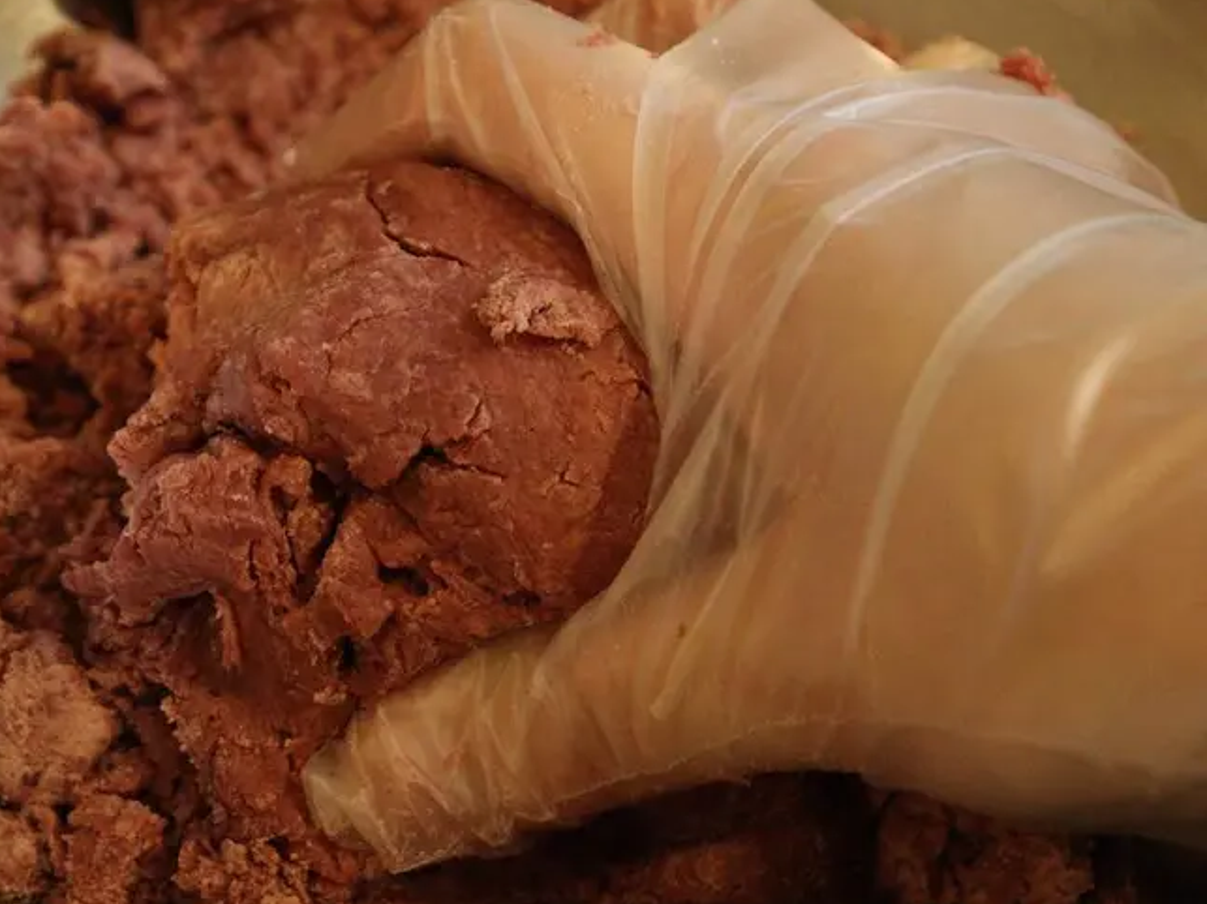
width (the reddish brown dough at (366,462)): 8.5 cm
